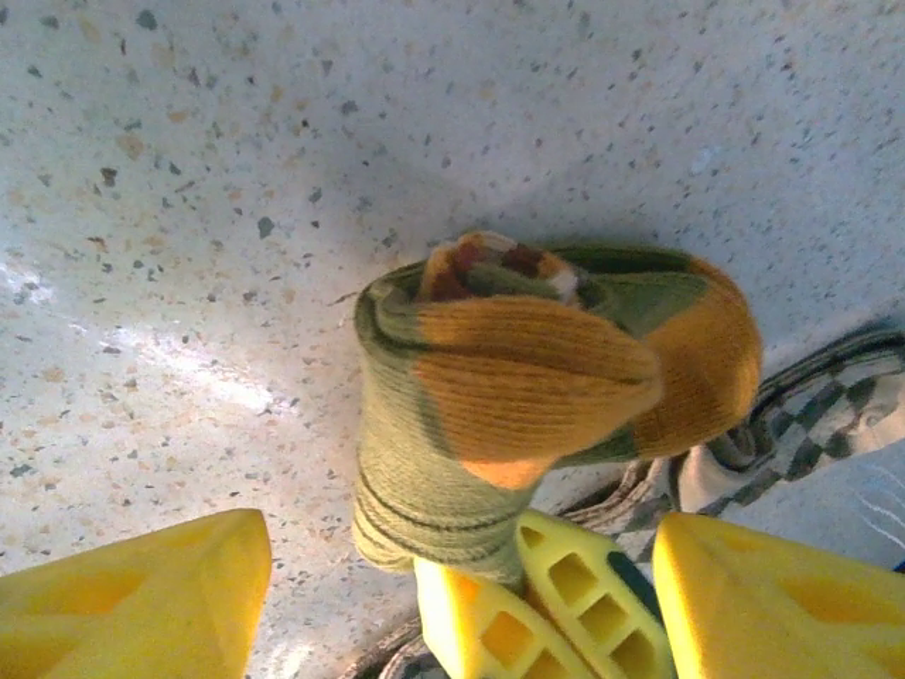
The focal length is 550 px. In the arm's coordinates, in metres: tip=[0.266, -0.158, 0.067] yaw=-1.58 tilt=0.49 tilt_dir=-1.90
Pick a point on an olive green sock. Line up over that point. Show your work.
Olive green sock: at (481, 412)
Spot straight below the gripper: (414, 462)
Gap right in the picture ≈ 0.011 m
Gap up in the picture ≈ 0.014 m
Picture right, in the arm's axes = (cos(yaw), sin(yaw)) = (cos(-1.58), sin(-1.58)) = (-0.009, -1.000)
Picture up, in the arm's axes = (-sin(yaw), cos(yaw)) = (1.000, -0.009)
Move = gap right × picture right + gap up × picture up = 0.011 × (-0.009, -1.000) + 0.014 × (1.000, -0.009) = (0.014, -0.011) m
New position = tip + move = (0.266, -0.158) + (0.014, -0.011) = (0.280, -0.169) m
Distance to move = √(0.014² + (-0.011)²) = 0.018 m
Lined up to begin with (within 0.02 m)? 0.018 < 0.02, so yes
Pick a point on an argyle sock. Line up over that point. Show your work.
Argyle sock: at (820, 412)
Spot straight below the gripper: (414, 462)
Gap right in the picture ≈ 0.212 m
Gap up in the picture ≈ -0.098 m (measured parallel to the ground, though from here the point appears above the landing spot)
Picture right, in the arm's axes = (cos(yaw), sin(yaw)) = (cos(-1.58), sin(-1.58)) = (-0.009, -1.000)
Picture up, in the arm's axes = (-sin(yaw), cos(yaw)) = (1.000, -0.009)
Move = gap right × picture right + gap up × picture up = 0.212 × (-0.009, -1.000) + (-0.098) × (1.000, -0.009) = (-0.100, -0.211) m
New position = tip + move = (0.266, -0.158) + (-0.100, -0.211) = (0.166, -0.369) m
Distance to move = √((-0.100)² + (-0.211)²) = 0.233 m
Lined up to begin with (within 0.02 m)? 0.233 ≥ 0.02, so no
